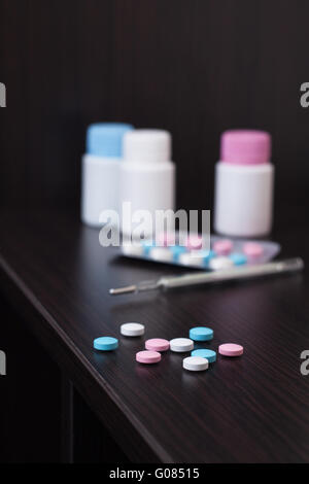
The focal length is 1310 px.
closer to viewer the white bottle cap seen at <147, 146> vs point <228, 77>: white bottle cap seen at <147, 146>
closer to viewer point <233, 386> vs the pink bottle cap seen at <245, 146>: point <233, 386>
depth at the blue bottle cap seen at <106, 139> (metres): 0.941
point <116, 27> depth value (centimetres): 100.4
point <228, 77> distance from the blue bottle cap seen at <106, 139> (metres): 0.158
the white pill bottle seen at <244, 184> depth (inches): 36.5
